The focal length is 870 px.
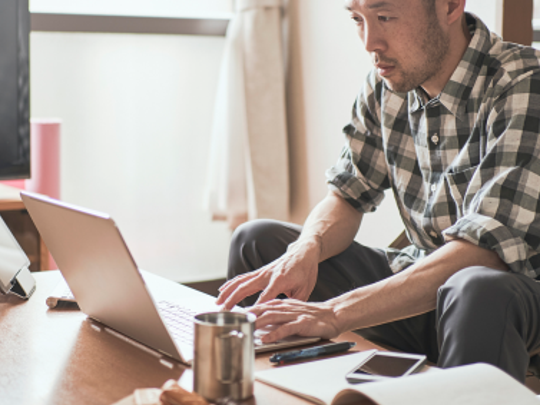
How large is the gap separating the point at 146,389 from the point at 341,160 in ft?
3.43

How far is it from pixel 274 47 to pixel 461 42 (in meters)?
1.68

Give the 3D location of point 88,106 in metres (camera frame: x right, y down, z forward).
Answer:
(-0.65, -0.35, 3.10)

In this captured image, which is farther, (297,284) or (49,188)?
(49,188)

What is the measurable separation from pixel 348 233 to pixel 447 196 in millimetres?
220

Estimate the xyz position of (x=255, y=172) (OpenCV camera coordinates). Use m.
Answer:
(-0.05, -0.11, 3.21)

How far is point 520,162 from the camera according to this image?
1.42 metres

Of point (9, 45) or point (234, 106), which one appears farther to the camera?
point (234, 106)

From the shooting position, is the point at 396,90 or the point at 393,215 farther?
the point at 393,215

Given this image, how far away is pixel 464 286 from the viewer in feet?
4.18

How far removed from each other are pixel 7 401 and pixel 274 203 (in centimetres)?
234

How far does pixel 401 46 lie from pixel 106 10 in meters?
1.80

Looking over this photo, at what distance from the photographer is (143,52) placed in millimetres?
3200

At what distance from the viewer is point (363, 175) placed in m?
1.84

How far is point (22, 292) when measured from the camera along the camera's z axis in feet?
4.74

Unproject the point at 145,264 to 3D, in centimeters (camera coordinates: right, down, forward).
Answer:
(-47, 23, 329)

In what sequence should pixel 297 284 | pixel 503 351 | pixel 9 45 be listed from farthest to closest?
pixel 9 45 > pixel 297 284 > pixel 503 351

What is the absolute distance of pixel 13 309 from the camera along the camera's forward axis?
136 cm

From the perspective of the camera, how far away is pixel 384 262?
1763 millimetres

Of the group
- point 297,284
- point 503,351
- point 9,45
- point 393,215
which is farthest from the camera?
point 393,215

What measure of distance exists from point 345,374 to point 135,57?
2.35 meters

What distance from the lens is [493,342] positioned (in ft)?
4.10

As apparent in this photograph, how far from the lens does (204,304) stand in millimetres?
1399
